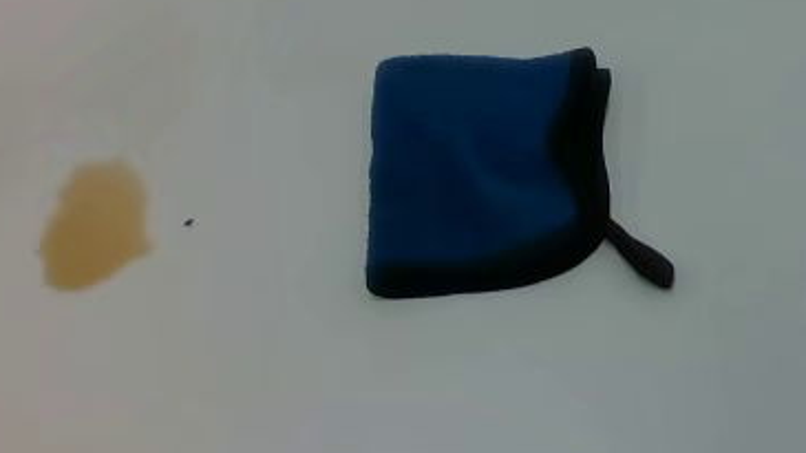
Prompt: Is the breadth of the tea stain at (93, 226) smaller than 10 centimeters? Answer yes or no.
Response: Yes

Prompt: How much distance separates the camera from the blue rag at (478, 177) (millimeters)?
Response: Looks like 597 millimeters.

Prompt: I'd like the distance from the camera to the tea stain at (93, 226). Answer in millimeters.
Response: 605 millimeters, roughly.

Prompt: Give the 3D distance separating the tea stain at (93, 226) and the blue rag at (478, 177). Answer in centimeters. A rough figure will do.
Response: ~17 centimeters

